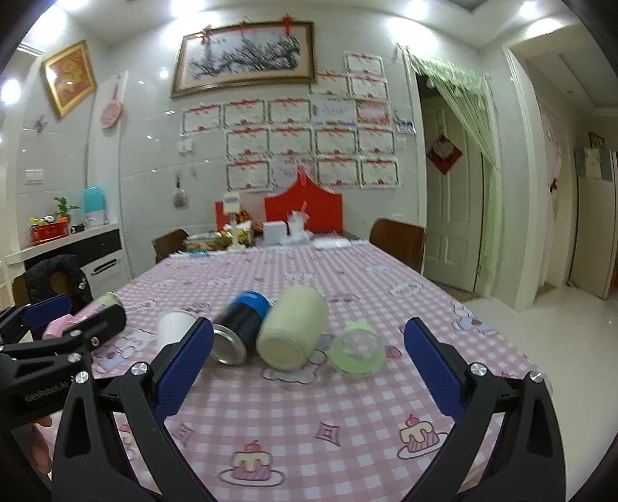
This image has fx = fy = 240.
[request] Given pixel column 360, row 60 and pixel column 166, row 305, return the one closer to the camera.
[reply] pixel column 166, row 305
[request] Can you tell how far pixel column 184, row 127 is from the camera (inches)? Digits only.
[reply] 48.0
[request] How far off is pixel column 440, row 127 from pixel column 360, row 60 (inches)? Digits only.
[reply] 46.0
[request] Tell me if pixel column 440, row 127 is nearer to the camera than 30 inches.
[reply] no
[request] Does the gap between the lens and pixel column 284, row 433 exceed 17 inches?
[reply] no
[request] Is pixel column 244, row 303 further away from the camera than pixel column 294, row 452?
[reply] yes
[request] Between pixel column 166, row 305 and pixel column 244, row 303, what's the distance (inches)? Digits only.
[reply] 10.2
